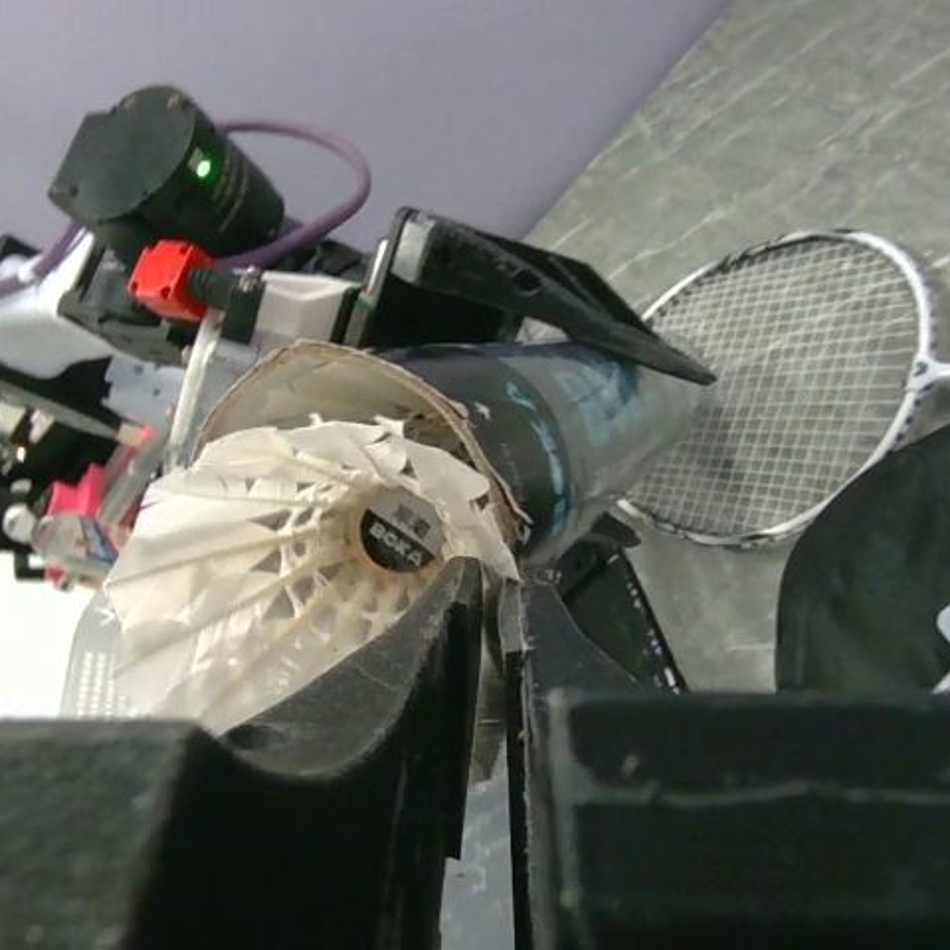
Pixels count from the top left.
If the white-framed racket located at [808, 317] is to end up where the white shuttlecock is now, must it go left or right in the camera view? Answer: Left.
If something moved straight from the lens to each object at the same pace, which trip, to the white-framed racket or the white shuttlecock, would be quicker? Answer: The white shuttlecock.
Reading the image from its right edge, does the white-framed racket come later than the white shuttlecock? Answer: No.
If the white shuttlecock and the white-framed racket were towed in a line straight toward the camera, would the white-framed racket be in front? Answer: No.
